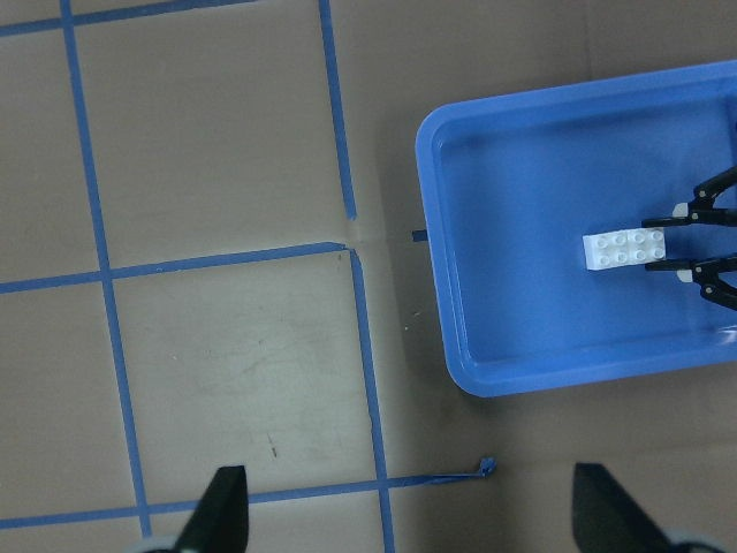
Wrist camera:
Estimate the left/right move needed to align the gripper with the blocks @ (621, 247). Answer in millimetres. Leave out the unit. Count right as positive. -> 214
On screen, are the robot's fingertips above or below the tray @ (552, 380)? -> below
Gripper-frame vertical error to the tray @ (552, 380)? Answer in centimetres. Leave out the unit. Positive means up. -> -7.0
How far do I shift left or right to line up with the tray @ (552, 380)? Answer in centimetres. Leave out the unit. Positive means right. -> 15.2
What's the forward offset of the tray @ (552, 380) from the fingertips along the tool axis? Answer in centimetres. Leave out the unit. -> 31.9
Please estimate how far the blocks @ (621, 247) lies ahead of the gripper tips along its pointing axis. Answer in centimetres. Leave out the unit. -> 33.0
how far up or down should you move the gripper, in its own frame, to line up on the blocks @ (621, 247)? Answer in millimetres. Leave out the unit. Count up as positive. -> 51
